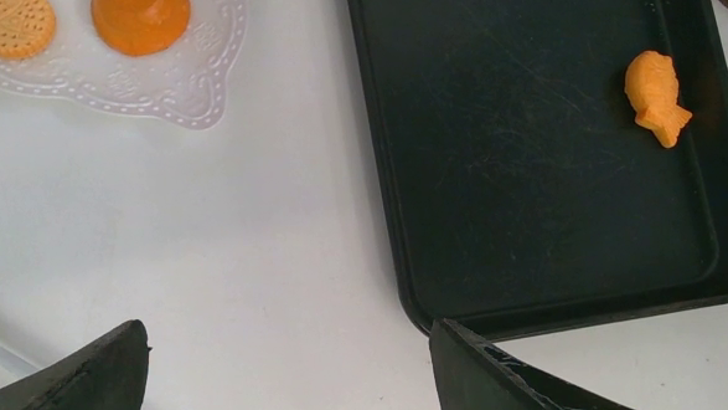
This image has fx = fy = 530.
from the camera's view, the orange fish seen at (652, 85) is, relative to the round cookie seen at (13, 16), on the right.
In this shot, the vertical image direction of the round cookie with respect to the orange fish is up.
